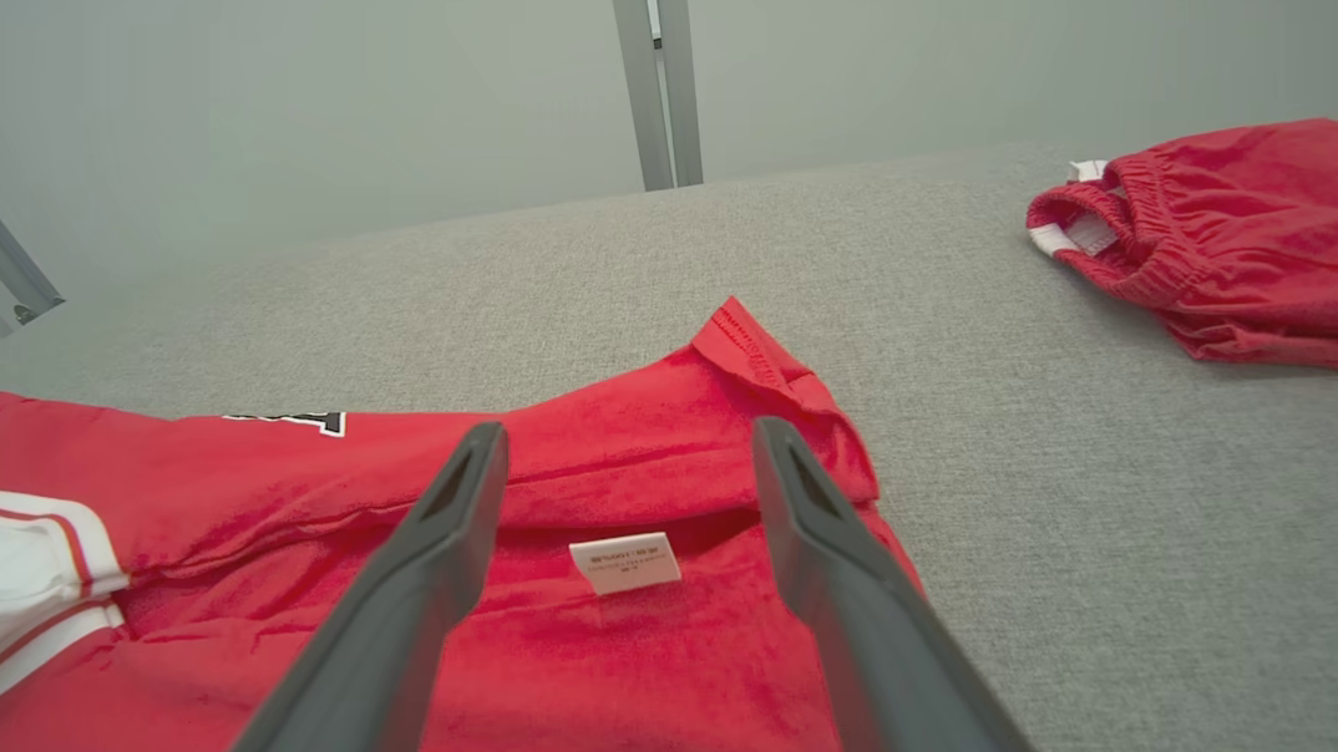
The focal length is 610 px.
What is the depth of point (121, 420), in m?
0.303
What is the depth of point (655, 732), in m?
0.161
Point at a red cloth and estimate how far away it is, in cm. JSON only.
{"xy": [582, 704], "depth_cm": 17.0}
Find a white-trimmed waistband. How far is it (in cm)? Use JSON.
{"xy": [1164, 262], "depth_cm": 21.6}
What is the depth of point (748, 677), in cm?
16.3
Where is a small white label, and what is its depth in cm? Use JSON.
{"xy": [624, 564], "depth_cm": 16.9}
